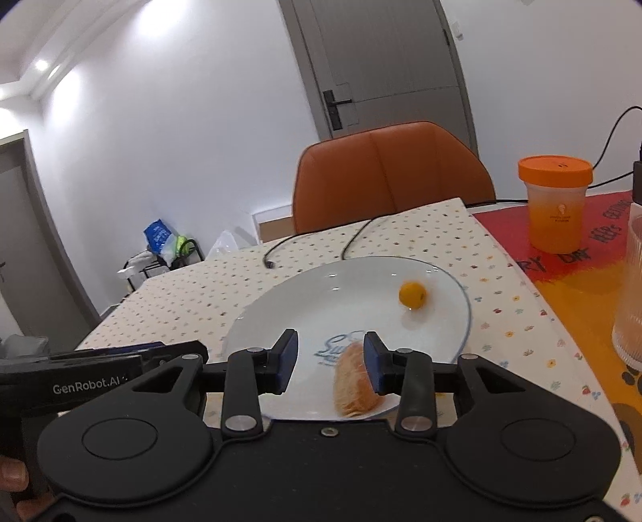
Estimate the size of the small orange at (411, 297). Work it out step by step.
Physical span ≈ 2.5 cm
Endpoints: (406, 307), (419, 282)
Apparent span = √((419 − 406)² + (307 − 282)²) = 28 px
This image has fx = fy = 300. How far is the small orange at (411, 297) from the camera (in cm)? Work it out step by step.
Distance = focal length × physical span ÷ apparent span = 300 × 2.5 ÷ 28 = 26.8 cm
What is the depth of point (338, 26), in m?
1.272
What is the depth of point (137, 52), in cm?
134.2
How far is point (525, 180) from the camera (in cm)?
29.0
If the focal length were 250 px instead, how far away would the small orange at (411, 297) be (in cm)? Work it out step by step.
Distance = focal length × physical span ÷ apparent span = 250 × 2.5 ÷ 28 = 22.3 cm
